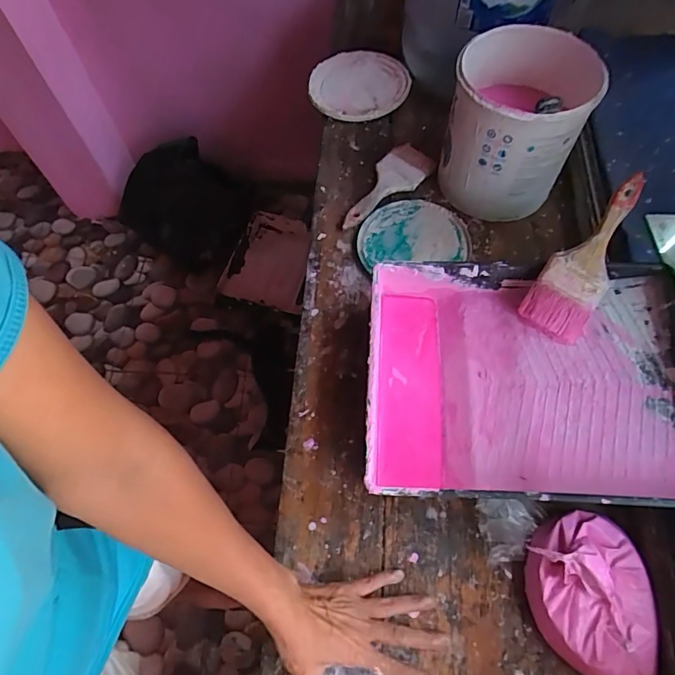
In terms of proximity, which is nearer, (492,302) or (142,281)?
(492,302)

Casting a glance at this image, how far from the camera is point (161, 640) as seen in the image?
3.555 feet

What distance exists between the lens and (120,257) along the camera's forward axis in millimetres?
1633

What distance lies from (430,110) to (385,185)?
0.18 m

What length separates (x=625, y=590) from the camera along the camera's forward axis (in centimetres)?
45.8

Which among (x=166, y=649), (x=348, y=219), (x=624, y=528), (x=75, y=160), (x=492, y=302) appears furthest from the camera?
(x=75, y=160)

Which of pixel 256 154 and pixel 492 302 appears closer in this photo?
pixel 492 302

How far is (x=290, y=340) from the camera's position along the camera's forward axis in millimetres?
1402

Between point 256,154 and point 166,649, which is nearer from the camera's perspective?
point 166,649

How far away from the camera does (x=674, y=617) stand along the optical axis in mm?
445

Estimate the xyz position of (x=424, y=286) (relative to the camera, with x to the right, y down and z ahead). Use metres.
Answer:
(0.114, -0.066, 0.614)

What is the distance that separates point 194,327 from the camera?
1472 millimetres

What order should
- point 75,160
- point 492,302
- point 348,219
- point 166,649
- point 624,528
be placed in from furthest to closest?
1. point 75,160
2. point 166,649
3. point 348,219
4. point 492,302
5. point 624,528

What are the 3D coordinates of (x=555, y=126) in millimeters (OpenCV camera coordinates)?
(259, -250, 560)

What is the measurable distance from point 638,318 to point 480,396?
211mm

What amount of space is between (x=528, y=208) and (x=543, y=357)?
0.843 ft

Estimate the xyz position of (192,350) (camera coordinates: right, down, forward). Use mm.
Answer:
(-444, 40, 1448)

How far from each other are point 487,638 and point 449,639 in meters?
0.04

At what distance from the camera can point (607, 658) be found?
1.422ft

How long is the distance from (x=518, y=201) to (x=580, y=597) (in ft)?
1.63

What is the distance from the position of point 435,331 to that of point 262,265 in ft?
3.19

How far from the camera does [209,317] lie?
4.836ft

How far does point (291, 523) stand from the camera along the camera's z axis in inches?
20.67
